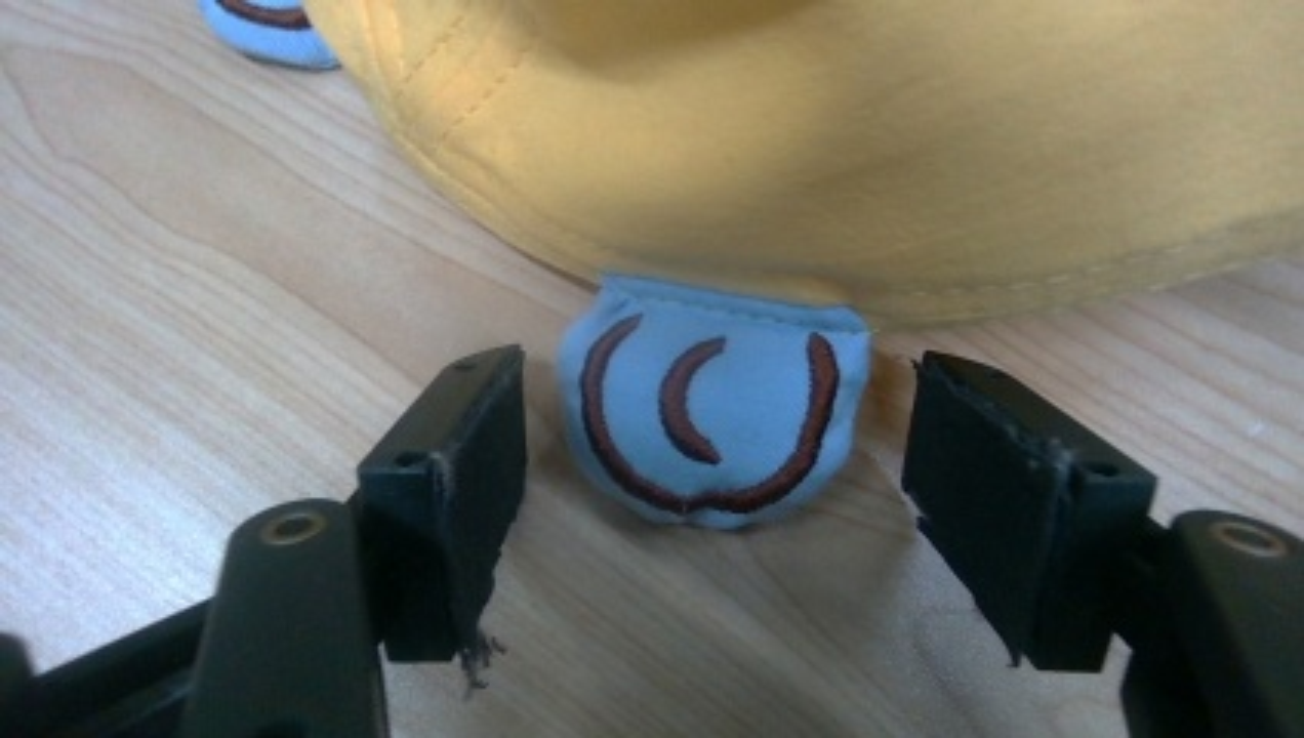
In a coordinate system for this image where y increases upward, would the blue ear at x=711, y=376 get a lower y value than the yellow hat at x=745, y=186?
Yes.
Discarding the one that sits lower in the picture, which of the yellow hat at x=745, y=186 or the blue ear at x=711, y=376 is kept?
The yellow hat.
